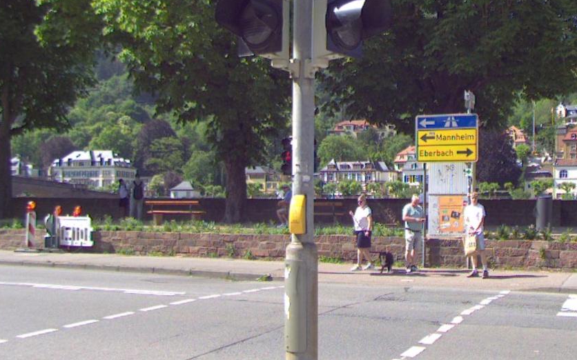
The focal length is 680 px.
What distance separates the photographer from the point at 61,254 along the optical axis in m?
18.0

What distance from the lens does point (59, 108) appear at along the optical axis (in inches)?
1231

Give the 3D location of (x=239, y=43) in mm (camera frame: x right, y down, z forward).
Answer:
(-224, -606, 3196)

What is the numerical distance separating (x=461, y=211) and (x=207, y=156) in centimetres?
1208

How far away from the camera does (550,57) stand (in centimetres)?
1852

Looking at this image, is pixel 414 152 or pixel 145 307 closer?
pixel 145 307

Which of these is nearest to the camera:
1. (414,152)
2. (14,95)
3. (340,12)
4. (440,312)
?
(340,12)

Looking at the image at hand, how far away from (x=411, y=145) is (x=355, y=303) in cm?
712

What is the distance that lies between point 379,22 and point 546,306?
7477 millimetres

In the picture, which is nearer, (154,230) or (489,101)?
(154,230)

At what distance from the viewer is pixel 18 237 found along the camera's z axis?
21883 millimetres

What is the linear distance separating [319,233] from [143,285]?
658 cm

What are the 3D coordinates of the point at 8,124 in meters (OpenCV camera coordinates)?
(-12.09, -2.32, 30.67)

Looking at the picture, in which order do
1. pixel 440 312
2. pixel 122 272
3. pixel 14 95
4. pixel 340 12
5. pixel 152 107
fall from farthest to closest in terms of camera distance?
pixel 14 95
pixel 152 107
pixel 122 272
pixel 440 312
pixel 340 12

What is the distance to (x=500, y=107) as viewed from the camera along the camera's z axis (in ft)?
79.8

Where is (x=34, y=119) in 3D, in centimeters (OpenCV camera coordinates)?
(-1171, -269, 3261)

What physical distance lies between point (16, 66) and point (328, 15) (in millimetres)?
29124

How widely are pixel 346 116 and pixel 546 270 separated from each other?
941 centimetres

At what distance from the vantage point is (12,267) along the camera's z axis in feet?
50.3

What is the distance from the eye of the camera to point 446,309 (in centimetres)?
915

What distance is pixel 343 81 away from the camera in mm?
21446

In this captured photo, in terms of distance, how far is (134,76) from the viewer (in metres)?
23.7

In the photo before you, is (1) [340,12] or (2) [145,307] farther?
(2) [145,307]
